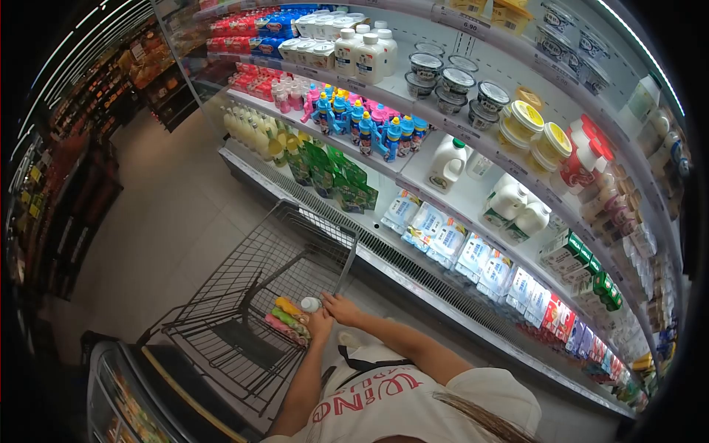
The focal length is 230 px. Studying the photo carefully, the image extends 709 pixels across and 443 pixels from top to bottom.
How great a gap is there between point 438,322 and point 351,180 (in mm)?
911

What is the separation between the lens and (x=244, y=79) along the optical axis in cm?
100.4

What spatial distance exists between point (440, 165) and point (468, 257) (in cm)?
41.9

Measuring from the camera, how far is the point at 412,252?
3.399ft

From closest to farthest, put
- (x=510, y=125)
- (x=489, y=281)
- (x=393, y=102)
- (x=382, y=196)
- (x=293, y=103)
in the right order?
(x=510, y=125)
(x=393, y=102)
(x=489, y=281)
(x=293, y=103)
(x=382, y=196)

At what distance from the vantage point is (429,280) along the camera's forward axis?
1018 mm

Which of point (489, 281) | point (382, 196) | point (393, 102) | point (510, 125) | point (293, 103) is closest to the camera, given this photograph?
point (510, 125)

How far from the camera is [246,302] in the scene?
3.313ft

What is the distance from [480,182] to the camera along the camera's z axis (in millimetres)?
817

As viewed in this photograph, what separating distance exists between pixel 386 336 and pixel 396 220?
663mm

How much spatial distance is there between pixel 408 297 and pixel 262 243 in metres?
0.843

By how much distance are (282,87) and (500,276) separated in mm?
1272

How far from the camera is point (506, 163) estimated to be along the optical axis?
1.517ft

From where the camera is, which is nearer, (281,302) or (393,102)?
(393,102)

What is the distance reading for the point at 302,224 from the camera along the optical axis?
1.044 m

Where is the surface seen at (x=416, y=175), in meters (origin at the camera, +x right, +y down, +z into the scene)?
(0.235, -0.179, 0.816)

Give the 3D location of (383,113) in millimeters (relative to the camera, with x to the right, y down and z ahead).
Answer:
(103, -382, 723)

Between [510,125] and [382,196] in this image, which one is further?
[382,196]

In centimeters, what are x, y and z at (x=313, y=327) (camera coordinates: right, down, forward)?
(-11.2, 29.6, 58.9)

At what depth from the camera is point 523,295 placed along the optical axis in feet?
2.345

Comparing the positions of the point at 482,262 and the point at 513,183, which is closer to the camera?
the point at 513,183

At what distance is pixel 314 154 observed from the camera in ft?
3.578

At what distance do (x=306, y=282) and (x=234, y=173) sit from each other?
1.115 meters
